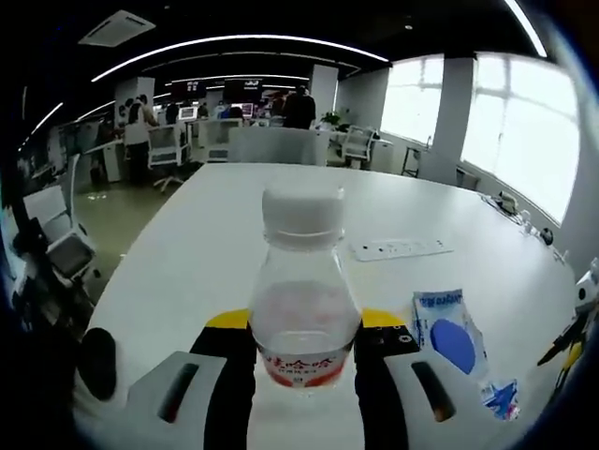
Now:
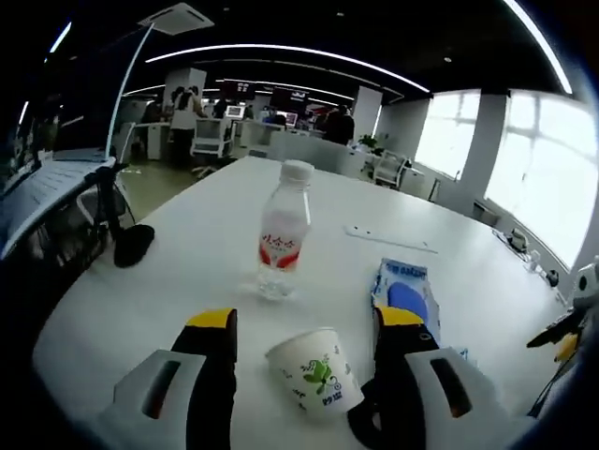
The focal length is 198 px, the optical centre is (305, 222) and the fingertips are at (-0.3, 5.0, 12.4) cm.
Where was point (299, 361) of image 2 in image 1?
out of view
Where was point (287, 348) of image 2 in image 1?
out of view
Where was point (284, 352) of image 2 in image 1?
out of view
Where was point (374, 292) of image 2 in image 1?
[419, 345]
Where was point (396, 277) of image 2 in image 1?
[433, 311]
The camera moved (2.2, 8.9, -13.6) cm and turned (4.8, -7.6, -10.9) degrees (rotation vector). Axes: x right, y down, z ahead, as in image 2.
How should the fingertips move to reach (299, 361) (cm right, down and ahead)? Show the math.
Same point in image 1: out of view, so can't triangulate
Estimated depth: about 13.0 cm
Right of the camera: about -0.4 cm
Down from the camera: about 11.0 cm
From the fingertips = (right, down, depth) - fingertips = (-0.4, 11.0, 13.0) - (-0.3, 5.0, 12.4) = (-0.1, 6.0, 0.6) cm
Is that point where the fingertips would close? no
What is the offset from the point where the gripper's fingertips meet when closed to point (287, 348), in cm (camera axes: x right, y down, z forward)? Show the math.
Same point in image 1: out of view, so can't triangulate
Estimated depth: about 13.9 cm
Right of the camera: about -1.5 cm
Down from the camera: about 10.3 cm
From the fingertips = (right, down, depth) - fingertips = (-1.5, 10.3, 13.9) - (-0.3, 5.0, 12.4) = (-1.2, 5.3, 1.5) cm
Is that point where the fingertips would close? no
